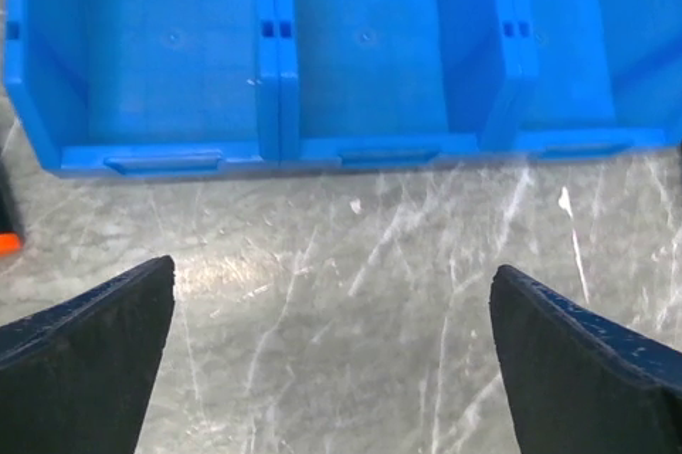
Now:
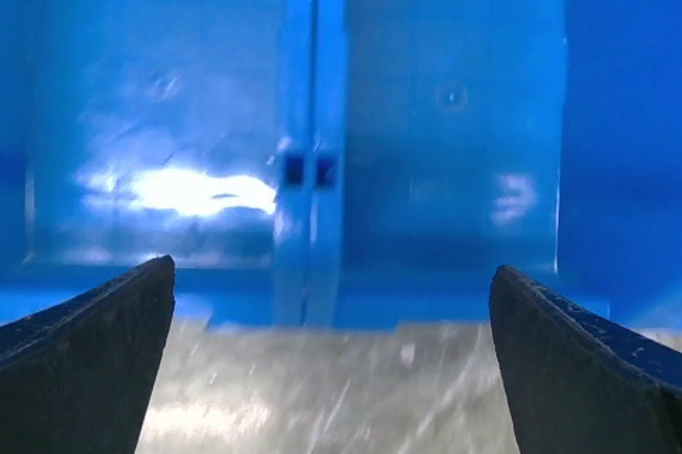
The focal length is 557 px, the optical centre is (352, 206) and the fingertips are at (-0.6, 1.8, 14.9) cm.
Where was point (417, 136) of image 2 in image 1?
[345, 61]
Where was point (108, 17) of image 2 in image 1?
[138, 0]
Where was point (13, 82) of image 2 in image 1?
[81, 34]
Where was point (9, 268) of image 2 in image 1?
[81, 147]
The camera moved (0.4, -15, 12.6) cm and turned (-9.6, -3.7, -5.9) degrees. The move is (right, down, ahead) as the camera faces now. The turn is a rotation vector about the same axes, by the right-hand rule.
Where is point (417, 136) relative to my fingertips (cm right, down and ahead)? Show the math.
In image 1: (345, 61)
Lens distortion: small
With the camera's turn undone = (345, 61) rotated by (9.6, 3.7, 5.9) degrees = (403, -43)
Parallax in y = -43 - 136 = -179 px
Pixels from centre = -43 - 206 = -249 px
Depth = (focal length × move down - pixels from centre × move ahead) / parallax = (557 × (-15) - (-249) × 12.6) / (-179) = (-8355 - (-3137.4)) / (-179) = -5217.6 / (-179) = 29.1 cm
Right of the camera = (x - centre x) × depth / focal length = (417 - 352) × 29.1 / 557 = 3.4 cm
Down from the camera = (y - centre y) × depth / focal length = (136 - 206) × 29.1 / 557 = -3.7 cm
Offset = (right, down, depth) - fingertips = (3.4, -3.7, 29.1) - (-0.6, 1.8, 14.9) = (4.0, -5.5, 14.2) cm
Would the fingertips close on that exact spot? no
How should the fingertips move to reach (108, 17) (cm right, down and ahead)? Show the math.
In image 1: (138, 0)
Lens distortion: small
With the camera's turn undone = (138, 0) rotated by (9.6, 3.7, 5.9) degrees = (191, -129)
Parallax in y = -129 - 17 = -146 px
Pixels from centre = -129 - 206 = -335 px
Depth = (focal length × move down - pixels from centre × move ahead) / parallax = (557 × (-15) - (-335) × 12.6) / (-146) = (-8355 - (-4221)) / (-146) = -4134 / (-146) = 28.3 cm
Right of the camera ≈ -12.6 cm
Down from the camera ≈ -9.7 cm
Offset = (right, down, depth) - fingertips = (-12.6, -9.7, 28.3) - (-0.6, 1.8, 14.9) = (-12.0, -11.5, 13.4) cm
Would the fingertips close on that exact spot? no
